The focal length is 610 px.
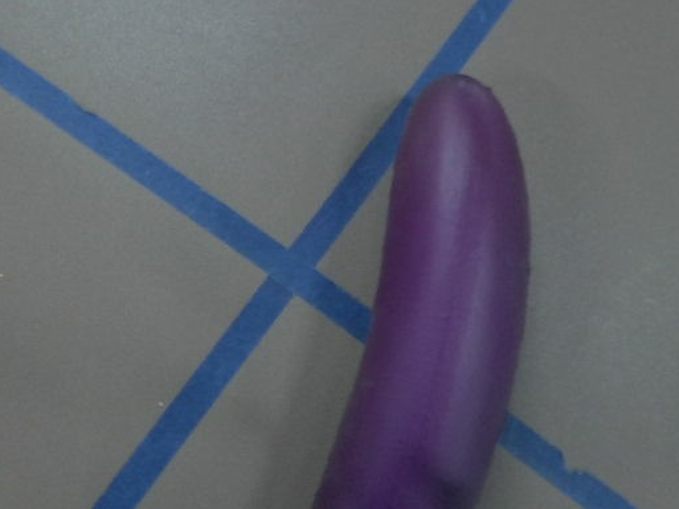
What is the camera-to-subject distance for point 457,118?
17.0 cm

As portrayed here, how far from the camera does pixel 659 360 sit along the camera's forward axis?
196 mm

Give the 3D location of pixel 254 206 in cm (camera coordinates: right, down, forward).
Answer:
(-2.7, -1.5, 19.3)

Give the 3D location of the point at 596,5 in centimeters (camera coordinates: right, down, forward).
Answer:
(9.0, -8.7, 21.1)

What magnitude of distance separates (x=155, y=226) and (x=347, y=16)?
9.3 cm

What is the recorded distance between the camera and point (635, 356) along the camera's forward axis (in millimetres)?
195

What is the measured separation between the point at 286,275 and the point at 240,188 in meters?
0.031

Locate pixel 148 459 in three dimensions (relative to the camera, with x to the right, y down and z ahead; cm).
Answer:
(-5.5, 5.9, 18.2)

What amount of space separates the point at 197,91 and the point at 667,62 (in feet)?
0.530

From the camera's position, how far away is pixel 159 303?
0.615 feet

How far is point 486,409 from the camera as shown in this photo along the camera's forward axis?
156 mm

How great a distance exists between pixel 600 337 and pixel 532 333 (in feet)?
0.073

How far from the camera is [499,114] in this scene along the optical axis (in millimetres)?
173

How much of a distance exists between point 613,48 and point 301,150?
11.5 centimetres

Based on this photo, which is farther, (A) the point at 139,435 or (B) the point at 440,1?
(B) the point at 440,1

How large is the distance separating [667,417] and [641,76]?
115 mm

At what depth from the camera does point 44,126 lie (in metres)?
0.192

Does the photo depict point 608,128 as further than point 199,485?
Yes

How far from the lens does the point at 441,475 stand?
15.2 centimetres

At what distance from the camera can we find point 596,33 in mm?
209

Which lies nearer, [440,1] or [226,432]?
[226,432]
